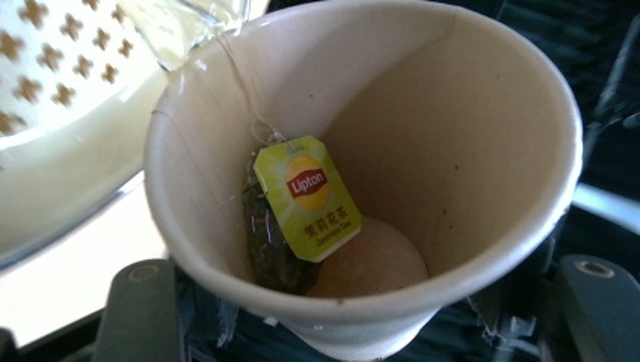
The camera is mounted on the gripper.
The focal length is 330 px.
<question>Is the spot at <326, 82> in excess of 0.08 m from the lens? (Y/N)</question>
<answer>Y</answer>
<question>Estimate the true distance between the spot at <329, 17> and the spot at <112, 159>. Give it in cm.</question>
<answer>8.5 cm</answer>
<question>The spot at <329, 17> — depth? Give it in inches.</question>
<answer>3.5 in</answer>
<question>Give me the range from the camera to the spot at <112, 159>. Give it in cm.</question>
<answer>11.1 cm</answer>
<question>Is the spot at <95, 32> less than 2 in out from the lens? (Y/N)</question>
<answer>N</answer>
